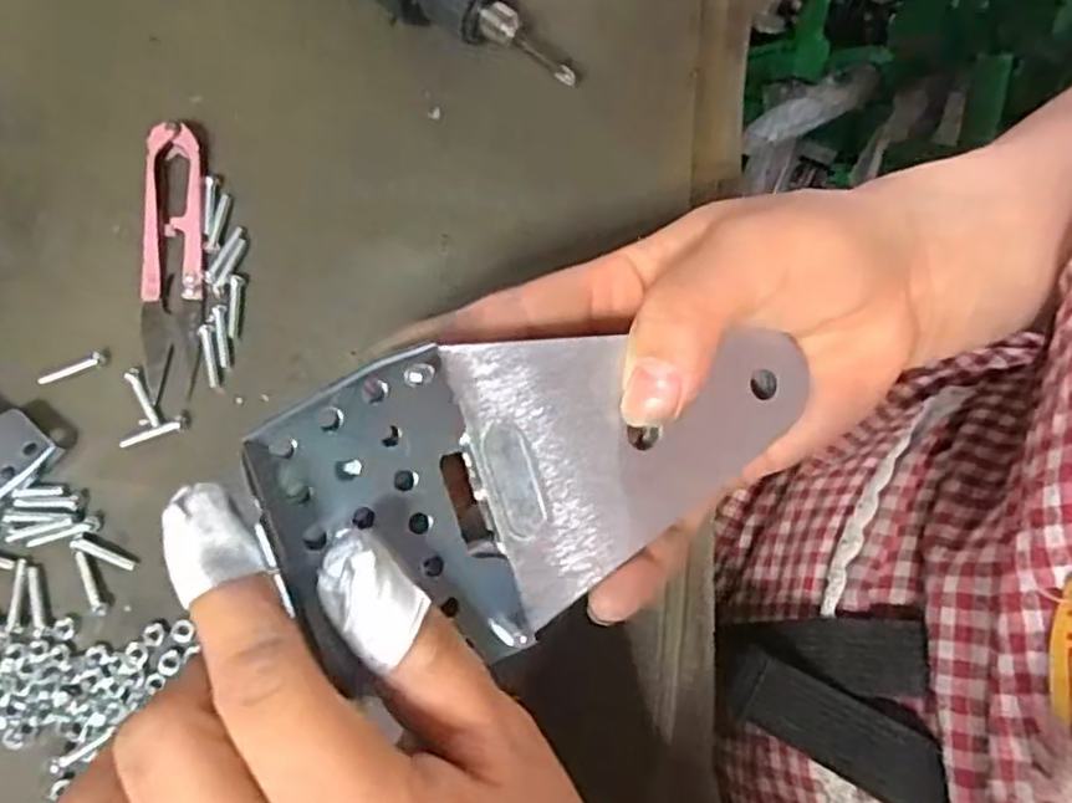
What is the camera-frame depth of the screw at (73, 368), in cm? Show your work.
Edge pixels: (36, 381), (107, 355)
Physical size across the view ~ 2.6 cm
Size in the image = sqrt((107 - 36)**2 + (381 - 355)**2) = 76 px
Focal length ~ 790 px
Distance = focal length * physical size / size in the image = 790 * 2.6 / 76 = 27.0 cm
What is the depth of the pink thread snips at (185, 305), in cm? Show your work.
Edge pixels: (161, 123), (161, 397)
Physical size across the view ~ 9.8 cm
Size in the image = 397 - 123 = 274 px
Distance = focal length * physical size / size in the image = 790 * 9.8 / 274 = 28.3 cm
